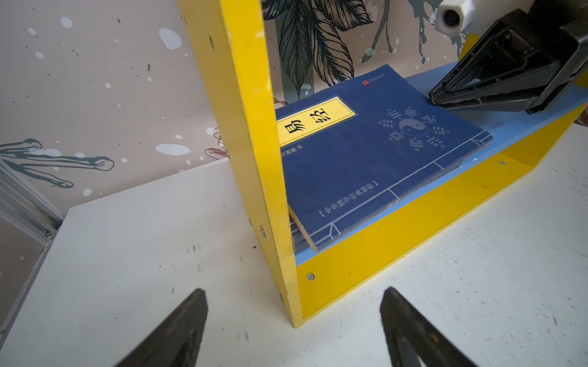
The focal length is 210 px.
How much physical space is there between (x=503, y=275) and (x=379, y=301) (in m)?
0.166

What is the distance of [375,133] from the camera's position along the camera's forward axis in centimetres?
18.9

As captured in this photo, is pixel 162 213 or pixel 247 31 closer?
pixel 247 31

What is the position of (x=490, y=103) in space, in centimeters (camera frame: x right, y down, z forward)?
(18.6, -6.6, 19.4)

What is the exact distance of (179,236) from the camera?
1.156 feet

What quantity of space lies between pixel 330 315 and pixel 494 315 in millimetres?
187

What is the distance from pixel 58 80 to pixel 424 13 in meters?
0.798

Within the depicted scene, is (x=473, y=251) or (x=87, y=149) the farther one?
(x=87, y=149)

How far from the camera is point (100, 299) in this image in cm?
28.8

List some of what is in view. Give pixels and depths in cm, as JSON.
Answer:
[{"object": "yellow side panel", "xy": [248, 127], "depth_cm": 8.0}]

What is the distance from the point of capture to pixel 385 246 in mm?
296

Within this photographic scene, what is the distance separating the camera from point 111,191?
455 millimetres

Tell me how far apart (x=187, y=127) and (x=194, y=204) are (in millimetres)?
165

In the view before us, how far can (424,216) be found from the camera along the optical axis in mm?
326

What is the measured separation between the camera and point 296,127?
0.203 metres

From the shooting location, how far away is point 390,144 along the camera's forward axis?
180 millimetres

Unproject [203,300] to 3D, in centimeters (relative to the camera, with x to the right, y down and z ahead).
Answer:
(-4.0, 5.1, 9.3)

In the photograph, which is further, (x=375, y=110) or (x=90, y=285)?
(x=90, y=285)
